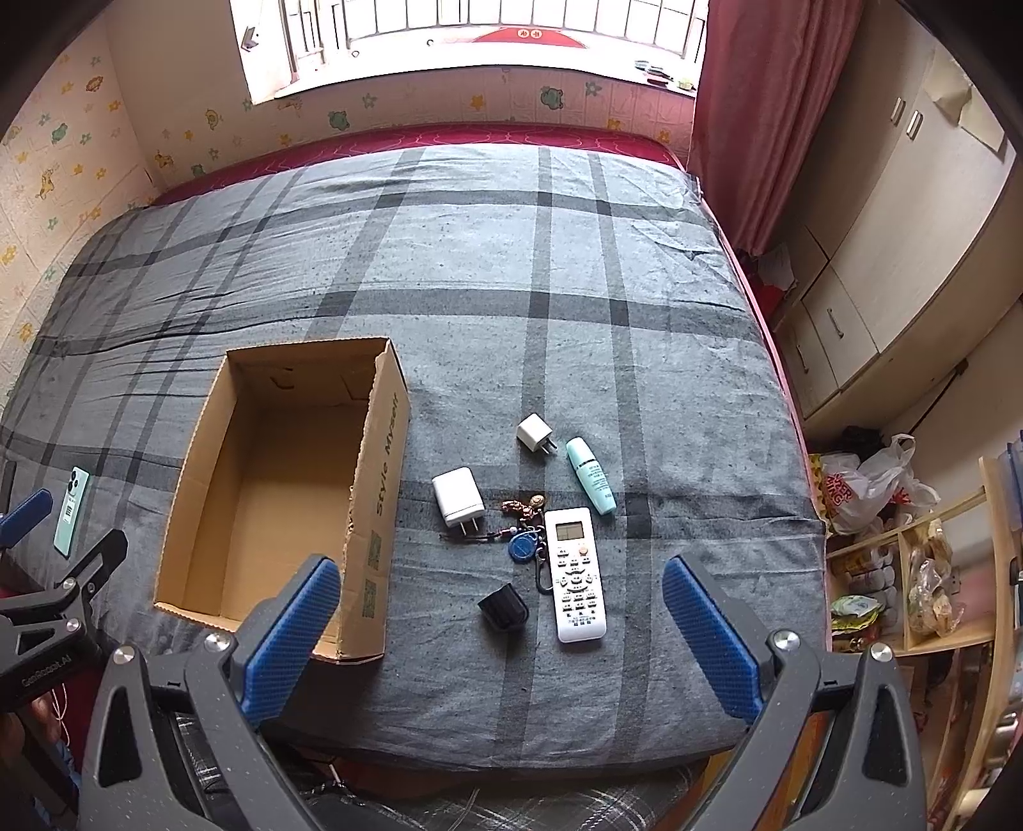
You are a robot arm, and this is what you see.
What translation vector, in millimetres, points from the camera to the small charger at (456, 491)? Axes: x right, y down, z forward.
(-49, 49, 395)
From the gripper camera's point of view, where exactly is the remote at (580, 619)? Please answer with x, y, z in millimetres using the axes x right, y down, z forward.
(72, 166, 343)
